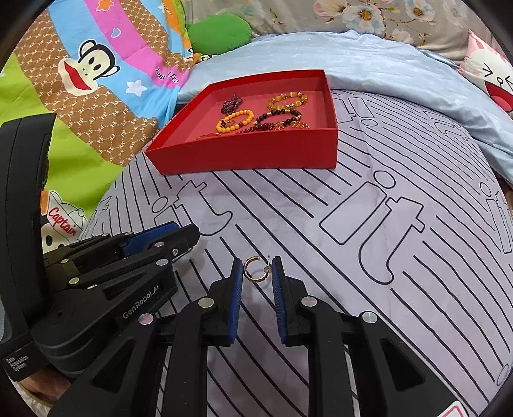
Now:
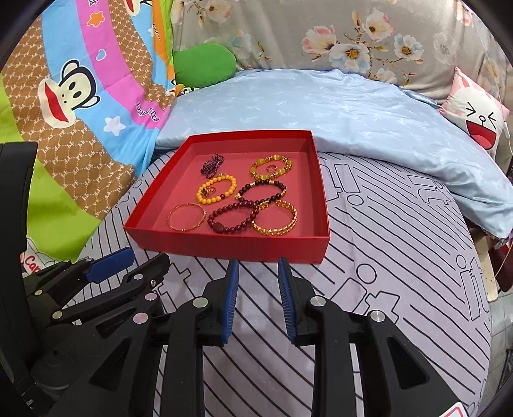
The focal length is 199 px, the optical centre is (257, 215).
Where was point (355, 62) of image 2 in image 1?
[369, 22]
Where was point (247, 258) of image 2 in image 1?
[263, 164]
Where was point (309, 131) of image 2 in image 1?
[322, 70]
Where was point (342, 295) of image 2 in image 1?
[359, 195]
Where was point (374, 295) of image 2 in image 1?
[395, 200]
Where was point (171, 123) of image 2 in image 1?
[191, 80]
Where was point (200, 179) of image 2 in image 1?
[220, 117]
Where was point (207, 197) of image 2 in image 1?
[226, 127]
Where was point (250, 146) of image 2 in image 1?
[266, 87]
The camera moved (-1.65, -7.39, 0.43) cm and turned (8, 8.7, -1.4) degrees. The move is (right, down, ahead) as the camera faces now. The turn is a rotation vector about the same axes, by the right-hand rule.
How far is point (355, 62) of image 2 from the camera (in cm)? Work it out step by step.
In image 1: (369, 22)
Lens distortion: too large to triangulate
Depth ≈ 70.5 cm
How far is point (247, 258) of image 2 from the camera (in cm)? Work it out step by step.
In image 1: (263, 164)
Lens distortion: small
Without the rotation = (263, 164) rotated by (-8, -8.7, 1.4) degrees = (234, 192)
Shift in y = 192 - 258 = -66 px
Pixels from centre = 192 - 215 = -23 px
Depth = (focal length * move down - pixels from centre * move ahead) / shift = (199 * (-7.39) - (-23) * 0.43) / (-66) = (-1470.61 - (-9.89)) / (-66) = -1460.72 / (-66) = 22.1 cm
